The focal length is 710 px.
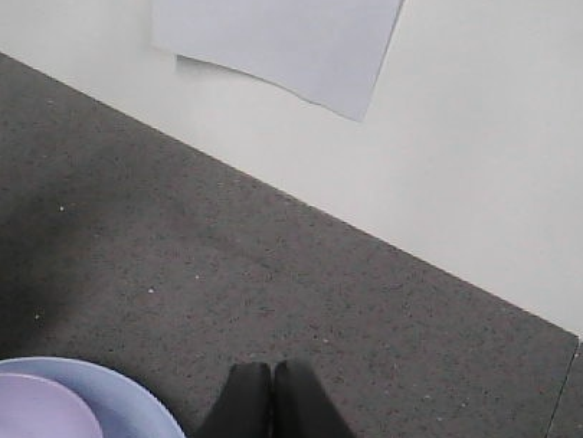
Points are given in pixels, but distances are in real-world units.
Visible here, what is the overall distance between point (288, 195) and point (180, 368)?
229mm

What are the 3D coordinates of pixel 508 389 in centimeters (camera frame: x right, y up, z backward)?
(17.4, -13.6, -57.4)

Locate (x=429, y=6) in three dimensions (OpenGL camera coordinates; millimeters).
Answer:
(102, 156, -533)

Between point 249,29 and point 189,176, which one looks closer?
point 249,29

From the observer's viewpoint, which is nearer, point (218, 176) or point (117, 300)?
point (117, 300)

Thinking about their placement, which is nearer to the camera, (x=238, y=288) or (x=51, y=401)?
(x=51, y=401)

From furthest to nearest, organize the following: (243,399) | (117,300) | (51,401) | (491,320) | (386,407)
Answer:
(491,320)
(117,300)
(386,407)
(51,401)
(243,399)

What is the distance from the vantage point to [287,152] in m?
0.678

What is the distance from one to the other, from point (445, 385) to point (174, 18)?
1.256ft

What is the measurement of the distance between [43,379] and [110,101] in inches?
15.32

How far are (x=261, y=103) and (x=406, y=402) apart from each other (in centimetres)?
29.6

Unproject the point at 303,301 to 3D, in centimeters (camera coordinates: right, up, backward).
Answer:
(1.1, -7.1, -60.9)

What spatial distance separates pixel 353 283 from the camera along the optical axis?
2.076 ft

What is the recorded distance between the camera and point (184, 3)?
2.005 feet

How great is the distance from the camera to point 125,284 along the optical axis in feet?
1.944

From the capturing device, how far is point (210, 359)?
55.1 cm

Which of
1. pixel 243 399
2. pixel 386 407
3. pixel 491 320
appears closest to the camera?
pixel 243 399

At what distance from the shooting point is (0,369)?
48.8cm

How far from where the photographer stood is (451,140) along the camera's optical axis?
585 millimetres

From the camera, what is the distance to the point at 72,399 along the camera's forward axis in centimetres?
44.5

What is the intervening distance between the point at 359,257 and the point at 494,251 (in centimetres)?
11.8

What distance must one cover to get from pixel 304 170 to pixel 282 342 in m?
0.181

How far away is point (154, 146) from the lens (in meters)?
0.730
